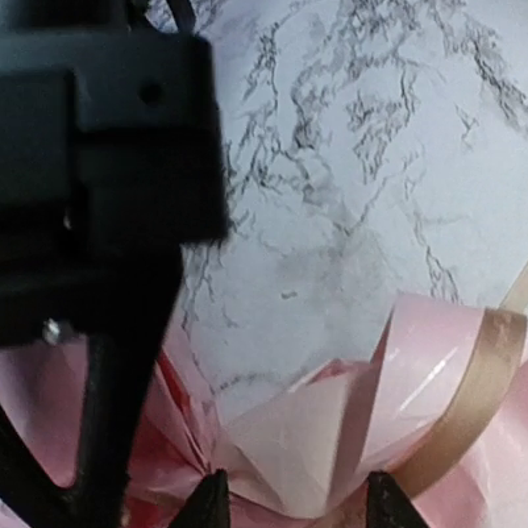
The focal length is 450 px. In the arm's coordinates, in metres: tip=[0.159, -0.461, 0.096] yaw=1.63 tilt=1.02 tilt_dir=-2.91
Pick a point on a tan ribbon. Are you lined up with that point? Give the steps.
Tan ribbon: pixel (475, 403)
Going straight down, the gripper lands at: (313, 495)
Offset right in the picture ~ 0.042 m
Offset up in the picture ~ 0.016 m
Picture right, in the arm's axes = (cos(yaw), sin(yaw)) = (cos(1.63), sin(1.63)) = (-0.059, 0.998)
Picture up, in the arm's axes = (-sin(yaw), cos(yaw)) = (-0.998, -0.059)
Move = offset right * picture right + offset up * picture up = 0.042 * (-0.059, 0.998) + 0.016 * (-0.998, -0.059) = (-0.018, 0.041) m
Goal = tip + move = (0.159, -0.461) + (-0.018, 0.041) = (0.141, -0.420) m
Length of the move = sqrt((-0.018)**2 + 0.041**2) = 0.045 m
Lined up (within 0.02 m)? 0.045 >= 0.02, so no
